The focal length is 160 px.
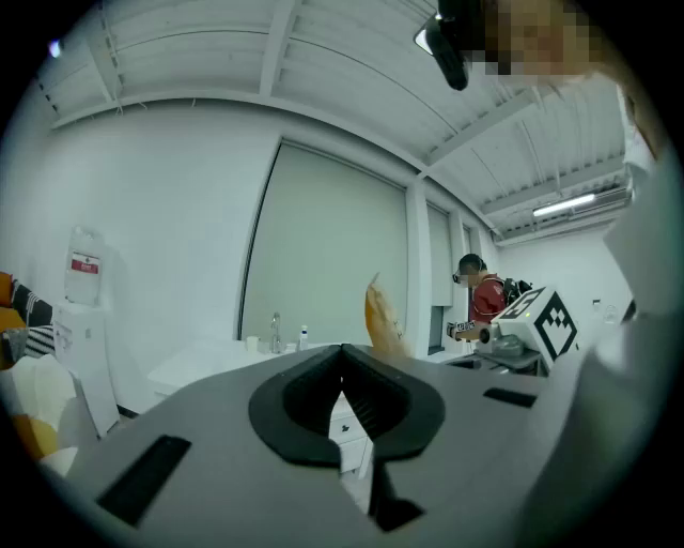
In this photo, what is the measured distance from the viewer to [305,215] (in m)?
1.28

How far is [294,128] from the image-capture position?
3.783 ft

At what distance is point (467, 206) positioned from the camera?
2423 millimetres

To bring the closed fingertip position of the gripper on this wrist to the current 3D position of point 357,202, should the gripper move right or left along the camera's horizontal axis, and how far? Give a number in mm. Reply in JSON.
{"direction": "right", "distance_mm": 149}

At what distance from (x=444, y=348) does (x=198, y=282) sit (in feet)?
9.70

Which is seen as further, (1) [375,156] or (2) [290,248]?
(1) [375,156]

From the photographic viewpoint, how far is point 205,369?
502 millimetres

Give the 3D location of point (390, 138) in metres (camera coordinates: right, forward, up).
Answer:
(0.550, 1.473, 1.509)

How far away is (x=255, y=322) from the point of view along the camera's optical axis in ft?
3.30

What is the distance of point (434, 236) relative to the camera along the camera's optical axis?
211.2 cm

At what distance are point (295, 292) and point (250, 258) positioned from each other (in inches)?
16.05

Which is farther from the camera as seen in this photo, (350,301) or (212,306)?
(350,301)

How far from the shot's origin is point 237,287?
872 mm

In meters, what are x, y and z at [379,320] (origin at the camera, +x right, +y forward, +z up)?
(0.030, 0.121, -0.038)

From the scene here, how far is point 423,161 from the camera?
5.348ft

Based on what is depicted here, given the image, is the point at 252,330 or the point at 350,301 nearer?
the point at 252,330

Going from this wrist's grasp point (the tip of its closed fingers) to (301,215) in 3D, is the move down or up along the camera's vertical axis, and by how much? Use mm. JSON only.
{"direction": "up", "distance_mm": 519}

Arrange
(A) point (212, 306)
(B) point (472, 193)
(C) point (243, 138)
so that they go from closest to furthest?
(A) point (212, 306) → (C) point (243, 138) → (B) point (472, 193)

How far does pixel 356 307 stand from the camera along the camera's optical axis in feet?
4.51

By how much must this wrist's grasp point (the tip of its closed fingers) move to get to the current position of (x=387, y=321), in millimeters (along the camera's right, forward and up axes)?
(27, 10, 15)

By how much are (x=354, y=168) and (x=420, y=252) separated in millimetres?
1170

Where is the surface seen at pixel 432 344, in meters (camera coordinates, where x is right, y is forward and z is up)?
(1.327, 2.072, -1.058)

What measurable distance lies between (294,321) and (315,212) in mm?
905

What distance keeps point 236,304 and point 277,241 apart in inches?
21.08

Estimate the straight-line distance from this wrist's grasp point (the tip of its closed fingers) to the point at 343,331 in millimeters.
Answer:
1257

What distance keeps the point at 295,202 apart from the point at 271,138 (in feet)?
2.01

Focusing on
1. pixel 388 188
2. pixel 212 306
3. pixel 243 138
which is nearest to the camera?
pixel 212 306
